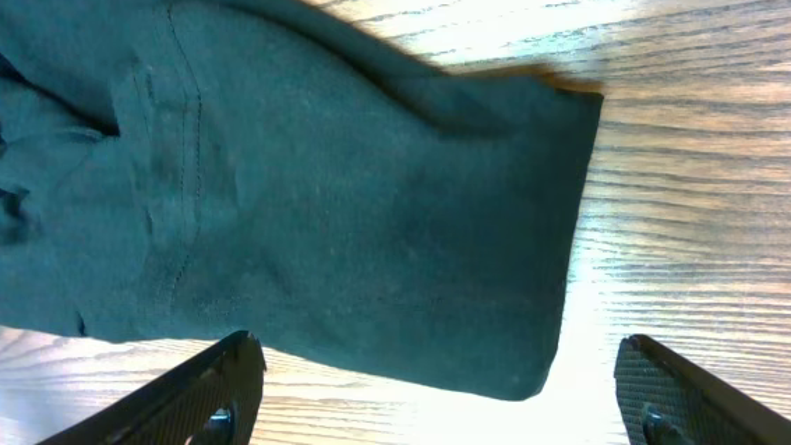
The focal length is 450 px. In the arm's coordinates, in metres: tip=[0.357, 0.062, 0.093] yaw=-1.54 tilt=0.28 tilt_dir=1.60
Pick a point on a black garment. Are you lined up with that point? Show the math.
Black garment: pixel (279, 186)
Spot straight below the gripper: (502, 195)
Offset right in the image ≈ -0.095 m
Offset up in the image ≈ -0.007 m
Image right, in the arm's axes = (cos(yaw), sin(yaw)) = (cos(-1.54), sin(-1.54)) = (0.031, -1.000)
Image up, in the arm's axes = (-sin(yaw), cos(yaw)) = (1.000, 0.031)
Move = offset right × image right + offset up × image up = -0.095 × (0.031, -1.000) + (-0.007) × (1.000, 0.031) = (-0.010, 0.095) m
Target = tip + move = (0.357, 0.062) + (-0.010, 0.095) = (0.347, 0.157) m
Length of the move = √((-0.010)² + 0.095²) = 0.096 m
Lined up (within 0.02 m)? 0.096 ≥ 0.02, so no
